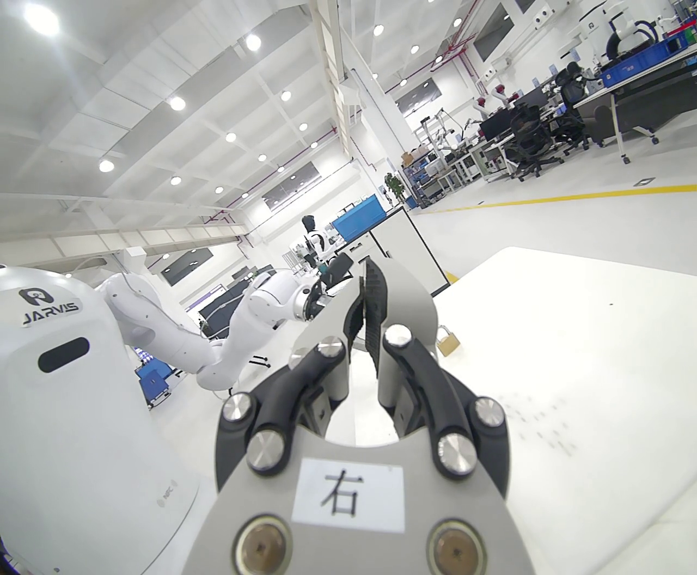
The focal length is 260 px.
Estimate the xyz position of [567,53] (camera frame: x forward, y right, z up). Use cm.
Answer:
(325.6, 287.6, 302.0)

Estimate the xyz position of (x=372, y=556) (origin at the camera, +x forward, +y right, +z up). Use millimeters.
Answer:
(45, 3, -53)

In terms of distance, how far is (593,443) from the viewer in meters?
0.259

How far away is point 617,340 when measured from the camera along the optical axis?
0.337 metres

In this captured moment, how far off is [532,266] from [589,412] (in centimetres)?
40.2

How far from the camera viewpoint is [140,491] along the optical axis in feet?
0.996

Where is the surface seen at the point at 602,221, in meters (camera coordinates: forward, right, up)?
(1.871, 1.847, 0.401)

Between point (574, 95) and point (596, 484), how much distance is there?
4.848m

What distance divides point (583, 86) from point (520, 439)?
4.623 metres

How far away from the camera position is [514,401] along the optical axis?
363 millimetres

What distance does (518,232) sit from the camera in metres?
2.646

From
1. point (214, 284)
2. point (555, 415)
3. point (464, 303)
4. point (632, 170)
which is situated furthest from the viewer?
point (214, 284)

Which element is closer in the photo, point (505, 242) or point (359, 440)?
point (359, 440)

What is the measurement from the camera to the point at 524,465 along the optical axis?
0.285 m

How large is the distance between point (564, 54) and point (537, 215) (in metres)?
2.643

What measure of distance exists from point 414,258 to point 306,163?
566.0cm

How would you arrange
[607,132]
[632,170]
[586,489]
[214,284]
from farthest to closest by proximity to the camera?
[214,284]
[607,132]
[632,170]
[586,489]

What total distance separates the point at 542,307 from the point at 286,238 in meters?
6.625

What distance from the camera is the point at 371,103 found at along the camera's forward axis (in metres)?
5.380

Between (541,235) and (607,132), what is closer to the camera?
(541,235)

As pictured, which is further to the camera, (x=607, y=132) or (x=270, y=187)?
(x=270, y=187)

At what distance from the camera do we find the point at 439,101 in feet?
21.923

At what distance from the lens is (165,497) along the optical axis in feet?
1.052
